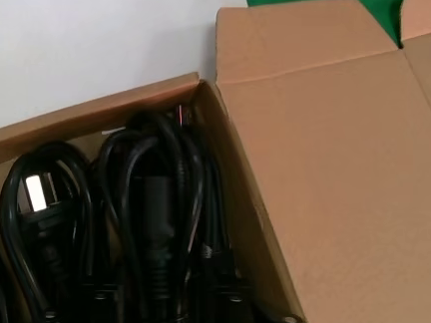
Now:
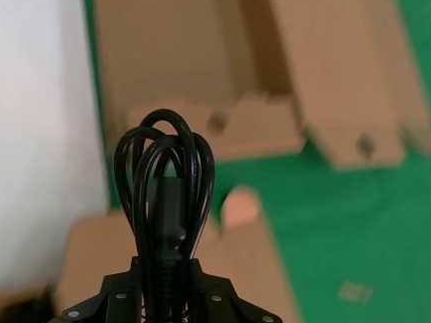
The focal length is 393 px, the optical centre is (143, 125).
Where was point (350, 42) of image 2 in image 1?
out of view
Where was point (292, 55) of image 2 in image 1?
out of view
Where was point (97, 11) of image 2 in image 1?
out of view
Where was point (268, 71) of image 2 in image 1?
out of view
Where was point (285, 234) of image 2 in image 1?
out of view
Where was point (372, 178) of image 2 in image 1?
out of view
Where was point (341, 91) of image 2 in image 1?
out of view
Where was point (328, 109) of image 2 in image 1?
out of view
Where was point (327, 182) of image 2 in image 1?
out of view
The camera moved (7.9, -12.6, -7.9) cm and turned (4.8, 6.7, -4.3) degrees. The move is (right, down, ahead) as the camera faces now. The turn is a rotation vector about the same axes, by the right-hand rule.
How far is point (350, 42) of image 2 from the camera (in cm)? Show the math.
In image 1: out of view, so can't triangulate
Depth by eye ≈ 46.3 cm
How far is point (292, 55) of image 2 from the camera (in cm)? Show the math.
In image 1: out of view, so can't triangulate
Depth by eye ≈ 40.4 cm
